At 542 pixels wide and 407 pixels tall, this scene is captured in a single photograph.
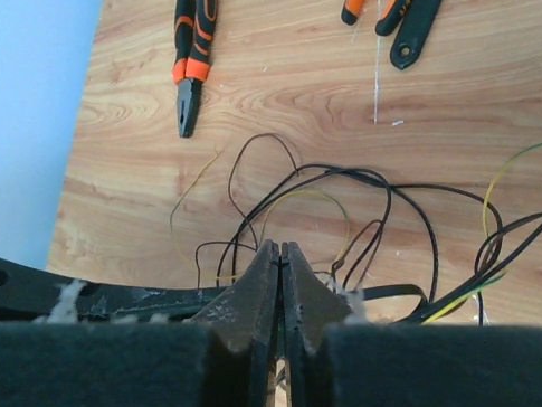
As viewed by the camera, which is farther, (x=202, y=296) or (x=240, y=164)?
(x=240, y=164)

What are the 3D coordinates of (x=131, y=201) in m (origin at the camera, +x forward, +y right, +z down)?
(0.566, -0.180, -0.002)

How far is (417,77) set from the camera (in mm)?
321

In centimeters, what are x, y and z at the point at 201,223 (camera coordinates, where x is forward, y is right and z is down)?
(46.5, -7.3, 2.1)

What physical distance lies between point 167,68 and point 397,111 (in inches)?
13.43

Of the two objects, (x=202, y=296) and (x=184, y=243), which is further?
(x=184, y=243)

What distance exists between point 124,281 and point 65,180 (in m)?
0.260

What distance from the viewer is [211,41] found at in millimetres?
500

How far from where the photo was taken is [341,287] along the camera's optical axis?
1.098 ft

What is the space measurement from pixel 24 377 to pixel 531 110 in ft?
0.998

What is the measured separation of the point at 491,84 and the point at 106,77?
56.6 centimetres

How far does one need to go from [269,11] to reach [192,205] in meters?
0.219

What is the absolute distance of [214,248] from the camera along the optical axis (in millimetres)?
445

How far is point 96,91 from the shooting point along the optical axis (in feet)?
2.250

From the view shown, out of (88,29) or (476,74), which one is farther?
(88,29)

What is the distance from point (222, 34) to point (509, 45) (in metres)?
0.312

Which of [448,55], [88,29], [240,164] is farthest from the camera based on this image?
[88,29]

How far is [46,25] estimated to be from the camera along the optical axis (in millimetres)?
706

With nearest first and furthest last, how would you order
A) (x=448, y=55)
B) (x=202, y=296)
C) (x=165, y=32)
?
(x=202, y=296), (x=448, y=55), (x=165, y=32)

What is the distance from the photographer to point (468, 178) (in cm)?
28.5

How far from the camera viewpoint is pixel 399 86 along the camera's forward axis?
0.330 meters

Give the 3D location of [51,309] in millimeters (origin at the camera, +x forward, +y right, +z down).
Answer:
(164, -82, 39)

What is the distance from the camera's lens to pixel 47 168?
0.731m
